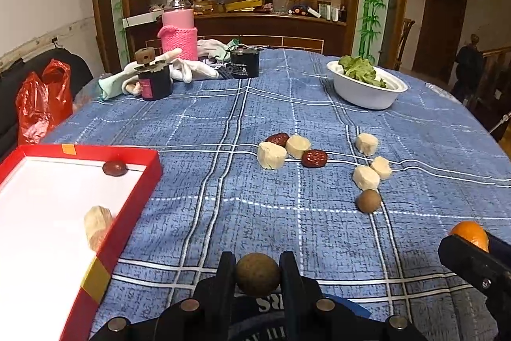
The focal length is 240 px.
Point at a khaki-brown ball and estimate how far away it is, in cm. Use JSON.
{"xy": [258, 275], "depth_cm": 10.6}
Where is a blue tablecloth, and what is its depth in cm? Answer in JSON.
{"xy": [198, 189], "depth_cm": 22.1}
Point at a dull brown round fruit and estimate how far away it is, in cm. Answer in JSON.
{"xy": [368, 201], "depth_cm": 20.2}
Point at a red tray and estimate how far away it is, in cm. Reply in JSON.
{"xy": [126, 213], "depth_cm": 17.4}
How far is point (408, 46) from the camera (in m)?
3.35
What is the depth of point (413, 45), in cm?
329.8
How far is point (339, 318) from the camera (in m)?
0.07
